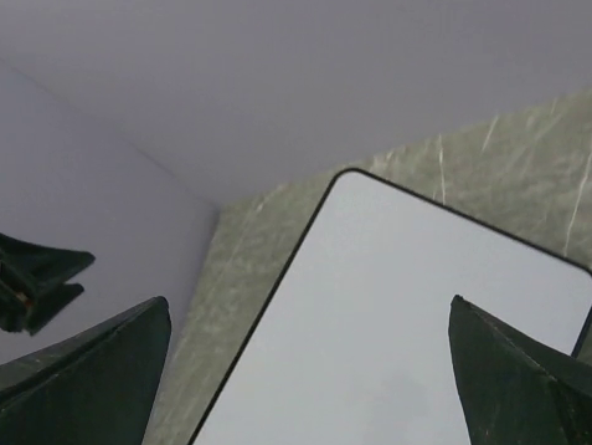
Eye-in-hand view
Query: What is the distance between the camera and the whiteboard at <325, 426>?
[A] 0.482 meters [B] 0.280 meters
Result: [A] 0.482 meters
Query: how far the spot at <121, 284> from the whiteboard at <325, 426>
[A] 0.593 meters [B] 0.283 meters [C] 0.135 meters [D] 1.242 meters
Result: [A] 0.593 meters
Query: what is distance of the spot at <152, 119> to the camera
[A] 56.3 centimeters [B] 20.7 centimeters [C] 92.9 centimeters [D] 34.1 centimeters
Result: [C] 92.9 centimeters
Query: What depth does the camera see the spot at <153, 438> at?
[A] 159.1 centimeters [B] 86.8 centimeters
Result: [B] 86.8 centimeters
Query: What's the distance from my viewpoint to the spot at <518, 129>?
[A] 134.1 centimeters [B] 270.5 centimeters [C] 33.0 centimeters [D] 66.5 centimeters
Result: [D] 66.5 centimeters
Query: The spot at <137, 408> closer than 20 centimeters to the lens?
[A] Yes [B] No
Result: [A] Yes
